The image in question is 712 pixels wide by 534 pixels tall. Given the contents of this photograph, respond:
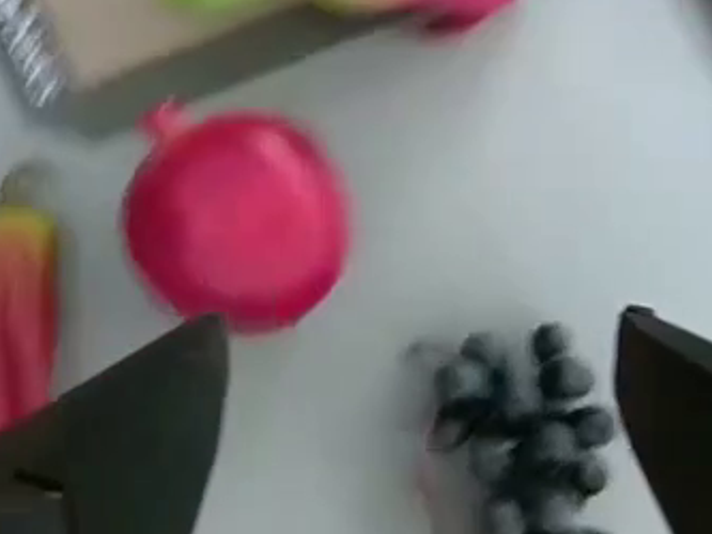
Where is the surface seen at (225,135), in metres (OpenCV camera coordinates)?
(-0.042, -0.042, 0.222)

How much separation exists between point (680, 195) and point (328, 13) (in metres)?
0.184

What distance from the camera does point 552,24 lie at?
1.060 ft

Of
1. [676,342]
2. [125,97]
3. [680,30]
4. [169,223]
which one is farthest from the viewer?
[680,30]

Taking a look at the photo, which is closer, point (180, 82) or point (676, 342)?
point (676, 342)

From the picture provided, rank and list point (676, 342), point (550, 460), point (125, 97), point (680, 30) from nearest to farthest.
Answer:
1. point (676, 342)
2. point (550, 460)
3. point (125, 97)
4. point (680, 30)

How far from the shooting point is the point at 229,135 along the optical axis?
222mm

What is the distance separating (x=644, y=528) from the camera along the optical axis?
30.2cm

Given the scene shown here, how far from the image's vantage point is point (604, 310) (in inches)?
12.23

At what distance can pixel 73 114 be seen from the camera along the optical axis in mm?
285

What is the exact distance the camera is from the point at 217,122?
225 mm

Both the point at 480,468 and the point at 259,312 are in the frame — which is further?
the point at 480,468

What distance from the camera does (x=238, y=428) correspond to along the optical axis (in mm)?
282

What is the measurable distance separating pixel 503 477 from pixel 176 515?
0.641 ft

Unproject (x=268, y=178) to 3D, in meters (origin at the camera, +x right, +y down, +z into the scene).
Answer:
(-0.028, -0.029, 0.223)

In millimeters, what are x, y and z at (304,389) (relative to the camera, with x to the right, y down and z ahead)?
(-21, 49, 287)

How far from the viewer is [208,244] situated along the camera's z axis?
0.220 meters

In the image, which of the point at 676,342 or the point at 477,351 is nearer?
the point at 676,342

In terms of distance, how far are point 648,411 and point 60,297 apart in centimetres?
23.7

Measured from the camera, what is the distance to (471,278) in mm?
303

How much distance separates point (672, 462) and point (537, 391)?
0.599 ft

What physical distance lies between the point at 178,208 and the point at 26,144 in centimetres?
10.5

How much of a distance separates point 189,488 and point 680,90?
319mm
